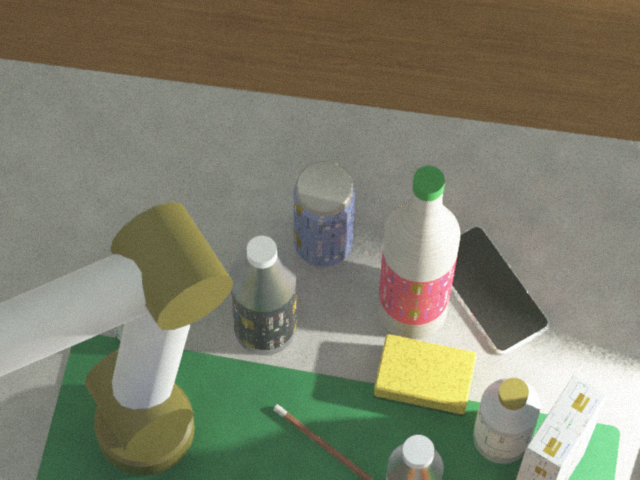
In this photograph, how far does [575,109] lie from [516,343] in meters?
1.27

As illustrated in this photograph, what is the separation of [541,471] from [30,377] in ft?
1.85

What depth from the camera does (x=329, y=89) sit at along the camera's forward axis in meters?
3.24

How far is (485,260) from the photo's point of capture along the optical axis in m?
2.07

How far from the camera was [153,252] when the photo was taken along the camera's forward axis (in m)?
1.65

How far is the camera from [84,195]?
2.11m

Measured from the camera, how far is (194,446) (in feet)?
6.48

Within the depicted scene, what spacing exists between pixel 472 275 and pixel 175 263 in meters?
0.51

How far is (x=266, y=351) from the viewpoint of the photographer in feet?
6.61

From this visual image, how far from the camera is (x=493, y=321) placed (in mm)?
2035

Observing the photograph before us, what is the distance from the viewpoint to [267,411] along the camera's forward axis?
78.47 inches

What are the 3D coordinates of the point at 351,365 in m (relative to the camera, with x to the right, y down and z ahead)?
(0.034, 0.135, 2.020)

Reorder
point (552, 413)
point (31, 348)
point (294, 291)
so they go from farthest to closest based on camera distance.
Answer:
point (294, 291) → point (552, 413) → point (31, 348)

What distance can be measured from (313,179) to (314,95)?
50.66 inches

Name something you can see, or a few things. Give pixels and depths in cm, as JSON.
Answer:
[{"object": "bottle", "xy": [506, 420], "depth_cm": 188.2}, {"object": "box", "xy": [563, 433], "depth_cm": 179.7}]

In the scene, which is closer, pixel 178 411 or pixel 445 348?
pixel 178 411

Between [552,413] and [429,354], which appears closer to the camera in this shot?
[552,413]

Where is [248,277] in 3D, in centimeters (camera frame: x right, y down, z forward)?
(-7.2, 3.8, 188.8)
